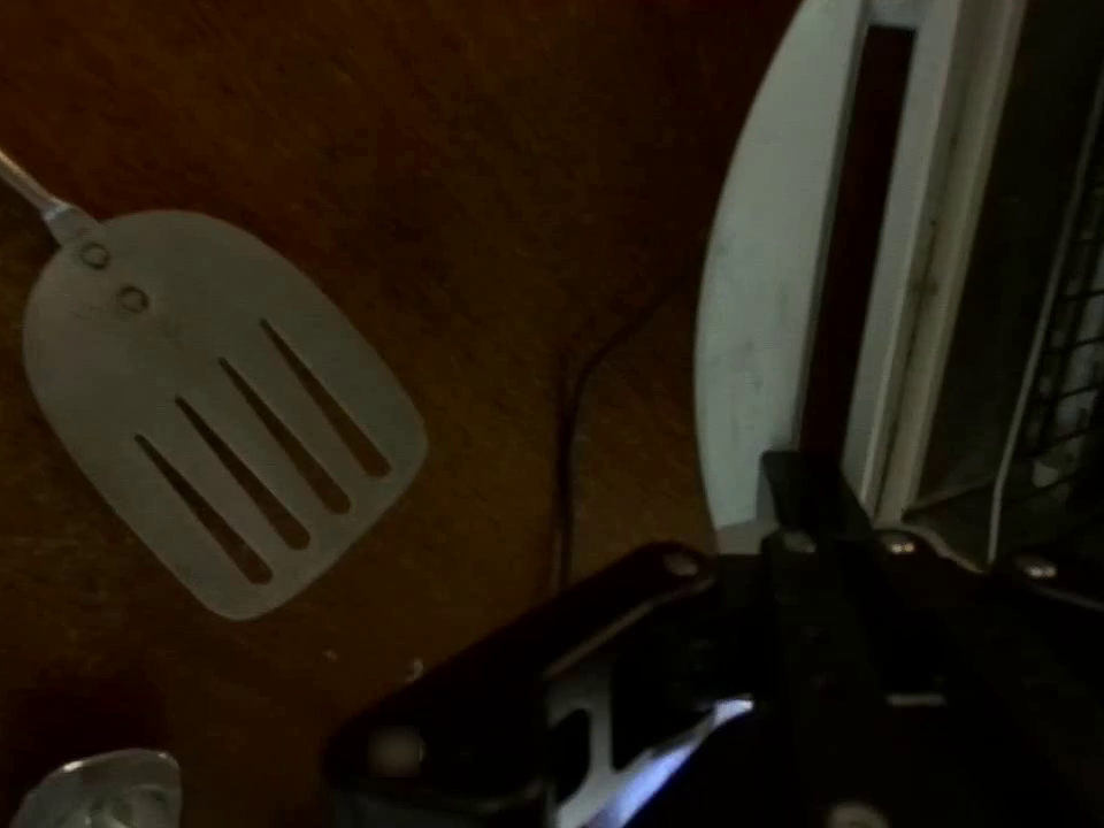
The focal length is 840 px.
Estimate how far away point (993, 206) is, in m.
0.31
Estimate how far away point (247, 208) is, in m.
0.20
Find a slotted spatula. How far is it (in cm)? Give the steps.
Pixel: (162, 358)
Edge pixels: (31, 387), (215, 218)
Apparent span = √((215 - 31)² + (387 - 218)²) = 250 px
Real span ≈ 5.4 cm
Distance = focal length × real span / apparent span = 840 × 5.4 / 250 = 18.1 cm
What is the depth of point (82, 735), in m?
0.22
